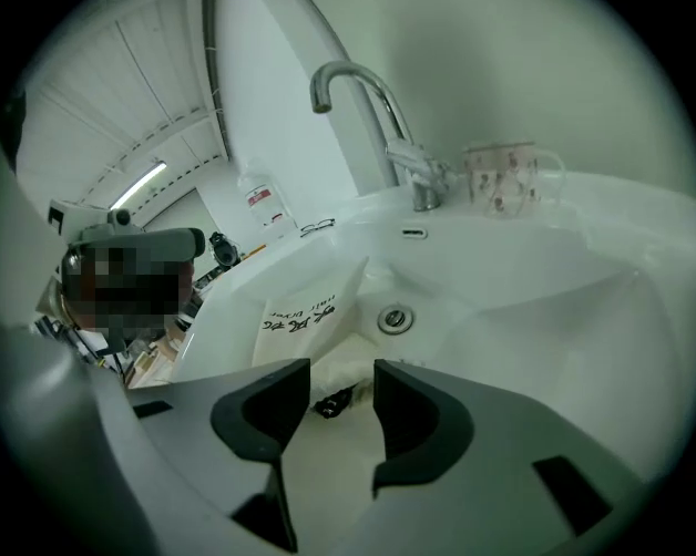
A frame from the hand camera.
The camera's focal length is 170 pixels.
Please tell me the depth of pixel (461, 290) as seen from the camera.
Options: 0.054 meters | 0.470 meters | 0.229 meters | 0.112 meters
0.229 meters

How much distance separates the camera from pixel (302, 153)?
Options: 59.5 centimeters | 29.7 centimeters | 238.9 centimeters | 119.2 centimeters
59.5 centimeters

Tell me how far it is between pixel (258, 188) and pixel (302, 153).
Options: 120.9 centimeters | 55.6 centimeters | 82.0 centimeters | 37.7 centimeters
82.0 centimeters

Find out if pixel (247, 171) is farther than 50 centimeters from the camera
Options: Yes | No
Yes

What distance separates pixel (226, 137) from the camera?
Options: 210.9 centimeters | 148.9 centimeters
210.9 centimeters

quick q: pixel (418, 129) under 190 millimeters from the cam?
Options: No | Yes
No

